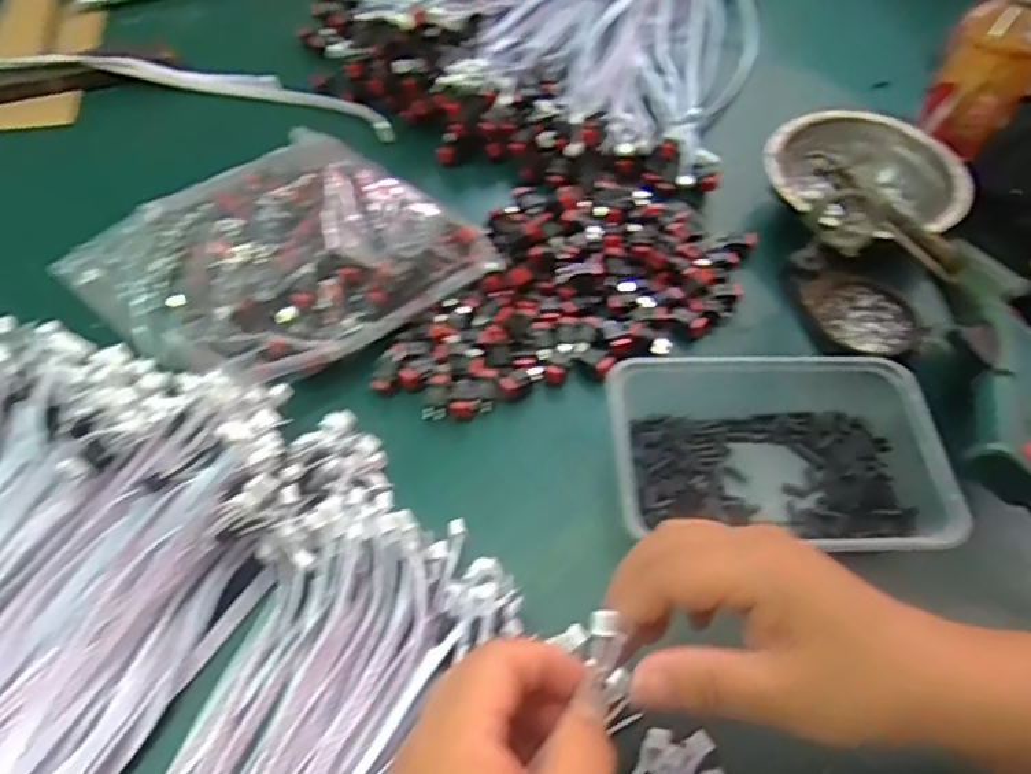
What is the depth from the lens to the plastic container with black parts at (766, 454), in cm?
40.0
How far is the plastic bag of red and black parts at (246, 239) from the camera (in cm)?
46.9
